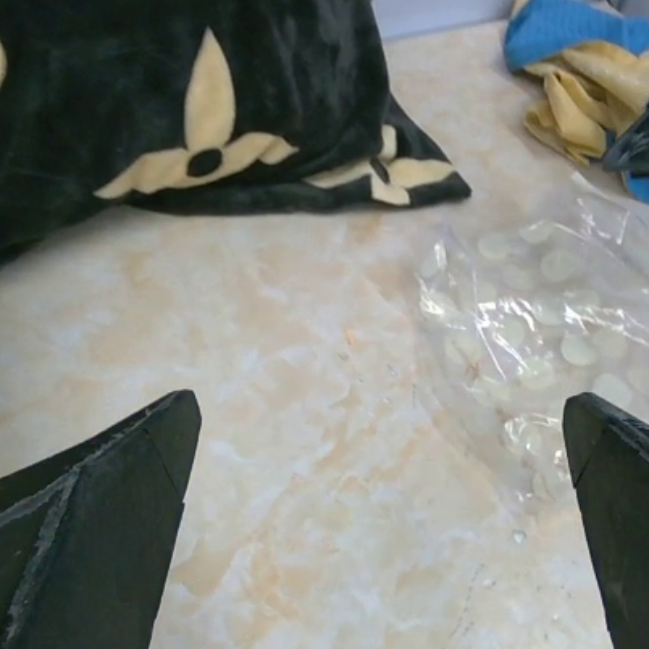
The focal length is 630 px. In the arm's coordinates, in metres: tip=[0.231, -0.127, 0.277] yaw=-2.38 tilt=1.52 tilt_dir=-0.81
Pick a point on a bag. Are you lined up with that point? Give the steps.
Bag: pixel (548, 334)
Spot straight below the gripper: (331, 642)
Gap right in the image ≈ 0.163 m
Gap up in the image ≈ 0.234 m
Image right, in the arm's axes = (cos(yaw), sin(yaw)) = (cos(-2.38), sin(-2.38)) = (-0.724, -0.690)
Image up, in the arm's axes = (-sin(yaw), cos(yaw)) = (0.690, -0.724)
Move = gap right × image right + gap up × image up = 0.163 × (-0.724, -0.690) + 0.234 × (0.690, -0.724) = (0.043, -0.282) m
Target = tip + move = (0.231, -0.127) + (0.043, -0.282) = (0.274, -0.409) m
Length of the move = √(0.043² + (-0.282)²) = 0.285 m
Lined up (within 0.02 m)? 0.285 ≥ 0.02, so no
